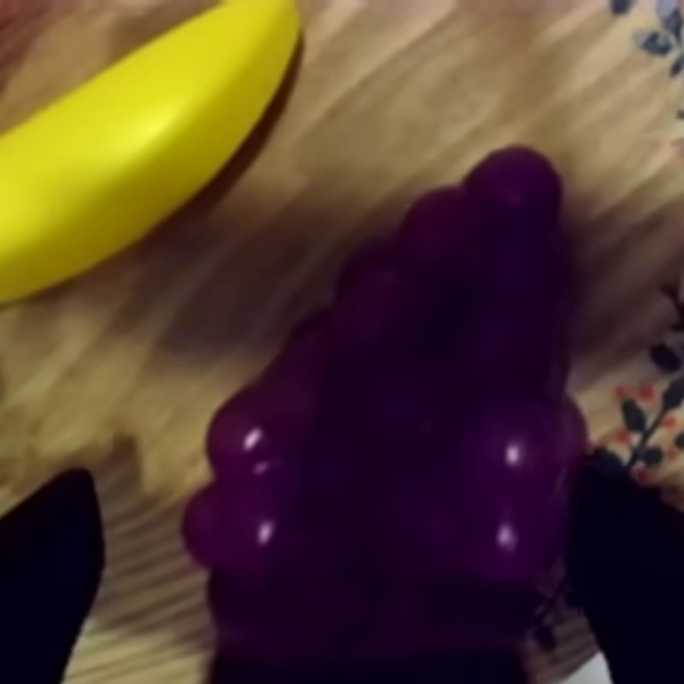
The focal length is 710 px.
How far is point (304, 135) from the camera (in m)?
0.148
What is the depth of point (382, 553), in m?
0.112
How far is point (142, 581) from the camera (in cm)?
18.3
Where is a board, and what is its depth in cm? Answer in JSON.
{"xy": [435, 91], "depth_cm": 14.0}
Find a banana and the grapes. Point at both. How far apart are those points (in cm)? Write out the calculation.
Banana: at (35, 173), depth ≈ 12.1 cm
Grapes: at (417, 401), depth ≈ 11.3 cm
Difference in the image plane ≈ 8.0 cm
Depth difference = 12.1 - 11.3 = 0.8 cm
Total distance = sqrt(difference in the image plane^2 + depth difference^2) = sqrt(8.0^2 + 0.8^2) = 8.0 cm
